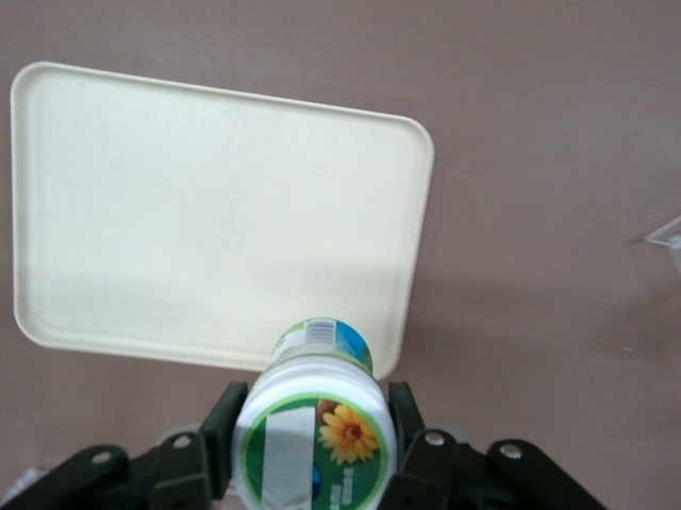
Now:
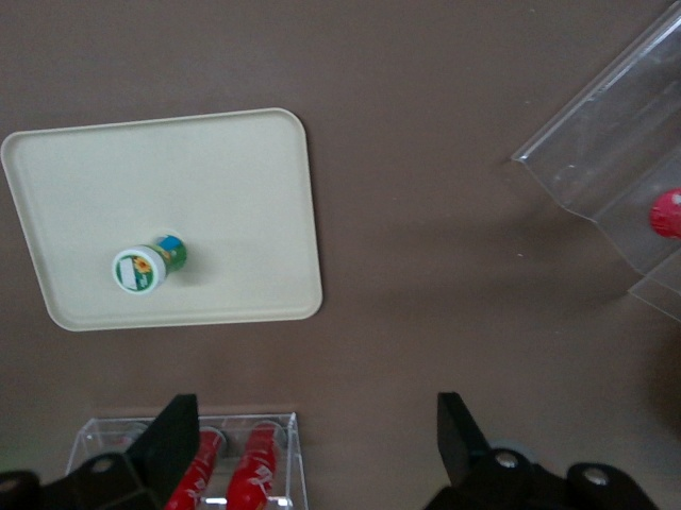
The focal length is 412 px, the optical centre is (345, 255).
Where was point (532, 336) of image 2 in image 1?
[615, 443]
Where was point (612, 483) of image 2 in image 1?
on the gripper
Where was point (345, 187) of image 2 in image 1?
[456, 231]
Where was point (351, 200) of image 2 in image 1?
[460, 248]
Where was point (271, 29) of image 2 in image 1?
[423, 24]
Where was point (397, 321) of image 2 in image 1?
[472, 401]
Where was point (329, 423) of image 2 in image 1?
out of view
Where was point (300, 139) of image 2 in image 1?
[421, 162]
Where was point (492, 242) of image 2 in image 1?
[601, 329]
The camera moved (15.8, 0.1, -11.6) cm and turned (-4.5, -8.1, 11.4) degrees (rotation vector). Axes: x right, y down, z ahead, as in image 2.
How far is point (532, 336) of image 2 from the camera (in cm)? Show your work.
In image 1: (615, 443)
Lens distortion: small
Corrected for the turn = (615, 443) rotated by (4.5, 8.1, -11.4) degrees = (731, 358)
Parallax in x = 731 − 532 = 199 px
Pixels from centre = 731 − 345 = 386 px
Depth = (focal length × move right − pixels from centre × move ahead) / parallax = (412 × 15.8 − 386 × (-11.6)) / 199 = (6509.6 − (-4477.6)) / 199 = 10987.2 / 199 = 55.2 cm
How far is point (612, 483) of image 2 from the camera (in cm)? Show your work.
In image 1: it moves with the camera, so can't triangulate
Estimated depth ≈ 8.6 cm
